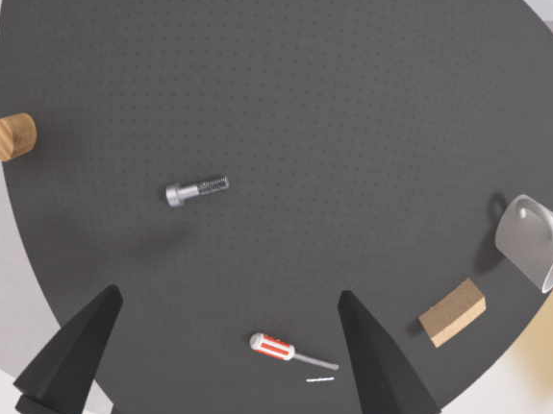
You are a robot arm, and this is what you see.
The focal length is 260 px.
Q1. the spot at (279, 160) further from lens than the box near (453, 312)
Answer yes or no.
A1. No

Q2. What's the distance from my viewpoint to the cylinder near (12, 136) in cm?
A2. 10.5

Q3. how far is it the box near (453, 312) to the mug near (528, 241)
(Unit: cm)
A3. 11.5

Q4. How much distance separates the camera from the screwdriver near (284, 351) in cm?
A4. 23.2

